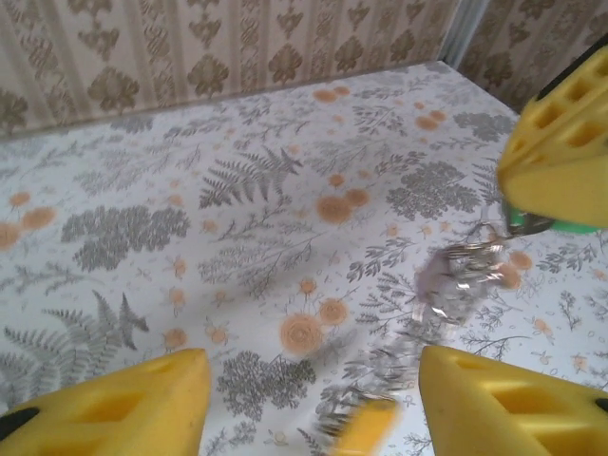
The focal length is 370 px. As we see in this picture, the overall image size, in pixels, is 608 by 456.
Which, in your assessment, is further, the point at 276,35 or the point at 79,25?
the point at 276,35

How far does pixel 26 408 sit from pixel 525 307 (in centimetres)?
46.5

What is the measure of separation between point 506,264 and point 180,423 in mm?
468

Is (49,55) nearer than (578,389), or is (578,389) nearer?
(578,389)

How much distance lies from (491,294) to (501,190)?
0.324m

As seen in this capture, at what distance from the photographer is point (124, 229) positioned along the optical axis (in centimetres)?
40.6

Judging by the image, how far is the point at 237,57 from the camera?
0.593 metres

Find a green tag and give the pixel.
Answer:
(570, 226)

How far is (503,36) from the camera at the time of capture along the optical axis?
2.455ft

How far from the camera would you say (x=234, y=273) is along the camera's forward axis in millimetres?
391

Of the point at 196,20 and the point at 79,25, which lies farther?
the point at 196,20

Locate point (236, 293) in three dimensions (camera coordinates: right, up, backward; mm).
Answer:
(-72, -65, -376)

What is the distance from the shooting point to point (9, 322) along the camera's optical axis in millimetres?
325

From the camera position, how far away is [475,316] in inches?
15.69

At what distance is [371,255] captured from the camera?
0.434 meters

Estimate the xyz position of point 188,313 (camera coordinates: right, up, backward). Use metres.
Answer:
(-0.114, -0.081, -0.355)

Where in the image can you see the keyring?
(528, 225)

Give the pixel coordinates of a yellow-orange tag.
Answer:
(367, 427)

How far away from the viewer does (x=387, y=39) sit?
2.420 feet

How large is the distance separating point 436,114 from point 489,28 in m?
0.285
